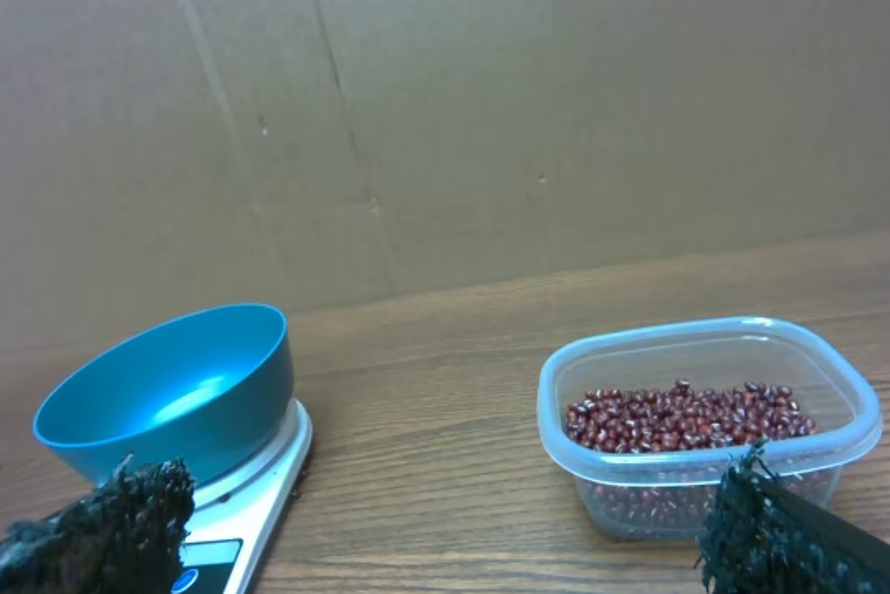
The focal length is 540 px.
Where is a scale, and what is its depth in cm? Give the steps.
Location: (240, 503)
Opposite edges: (208, 484), (278, 518)
Size in pixels = √((278 - 208)² + (518 - 484)²) = 78 px
Real size ≈ 5.2 cm
Depth = focal length × real size / size in pixels = 540 × 5.2 / 78 = 36.0 cm
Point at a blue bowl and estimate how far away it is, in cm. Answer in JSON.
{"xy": [182, 394], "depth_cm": 44.1}
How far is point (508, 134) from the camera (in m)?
0.561
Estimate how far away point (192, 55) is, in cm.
55.7
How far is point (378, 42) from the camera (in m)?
0.533
